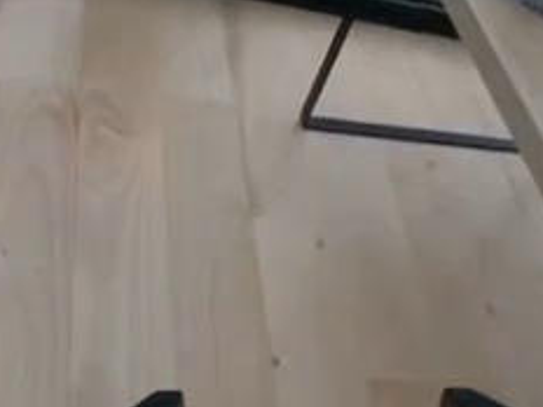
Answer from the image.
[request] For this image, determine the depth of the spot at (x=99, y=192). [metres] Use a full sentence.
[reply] The distance between the lens and the spot at (x=99, y=192) is 0.388 m.
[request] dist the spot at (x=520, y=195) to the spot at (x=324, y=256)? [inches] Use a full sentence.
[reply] The spot at (x=520, y=195) and the spot at (x=324, y=256) sit about 6.6 in from each other.
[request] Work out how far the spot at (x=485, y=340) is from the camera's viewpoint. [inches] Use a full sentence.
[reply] Relative to the camera, the spot at (x=485, y=340) sits at a depth of 15.9 in.
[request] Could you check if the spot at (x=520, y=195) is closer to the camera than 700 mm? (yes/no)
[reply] yes
